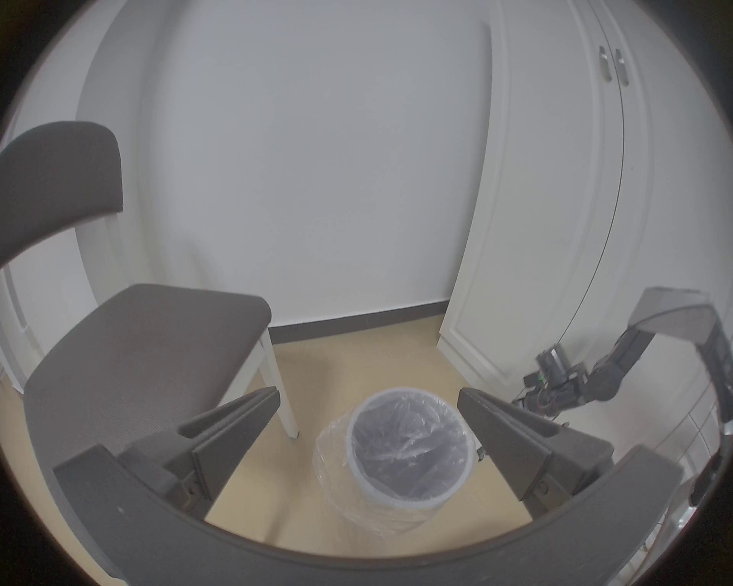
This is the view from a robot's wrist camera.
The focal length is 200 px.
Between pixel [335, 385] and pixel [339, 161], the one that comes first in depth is pixel [339, 161].
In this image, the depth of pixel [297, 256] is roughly 64.4 centimeters.
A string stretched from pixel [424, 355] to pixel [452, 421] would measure 47.4 centimeters.
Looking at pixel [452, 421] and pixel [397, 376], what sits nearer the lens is pixel [452, 421].
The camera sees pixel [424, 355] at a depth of 80.2 centimeters.
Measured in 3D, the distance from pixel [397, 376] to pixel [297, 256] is 56.4 centimeters.
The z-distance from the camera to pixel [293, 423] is 43.0 centimeters.
